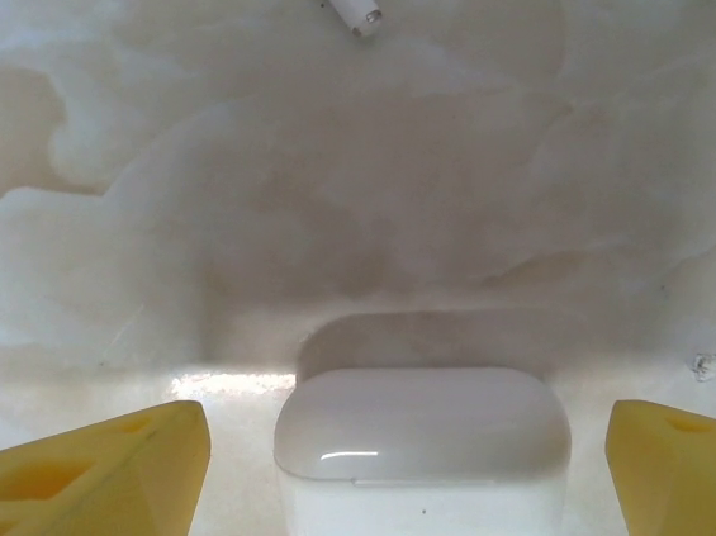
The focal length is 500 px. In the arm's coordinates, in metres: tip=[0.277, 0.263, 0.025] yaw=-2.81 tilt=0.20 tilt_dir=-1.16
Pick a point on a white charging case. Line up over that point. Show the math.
White charging case: at (387, 453)
Spot straight below the gripper: (409, 425)
Offset right in the picture: about -0.004 m
Offset up in the picture: about -0.004 m
Picture right, in the arm's axes = (cos(yaw), sin(yaw)) = (cos(-2.81), sin(-2.81)) = (-0.946, -0.326)
Picture up, in the arm's axes = (-sin(yaw), cos(yaw)) = (0.326, -0.946)
Move = offset right * picture right + offset up * picture up = -0.004 * (-0.946, -0.326) + (-0.004) * (0.326, -0.946) = (0.002, 0.005) m
Target = tip + move = (0.277, 0.263) + (0.002, 0.005) = (0.279, 0.268) m
Distance to move = sqrt(0.002^2 + 0.005^2) = 0.005 m
Lined up to begin with (within 0.02 m)? 0.005 < 0.02, so yes
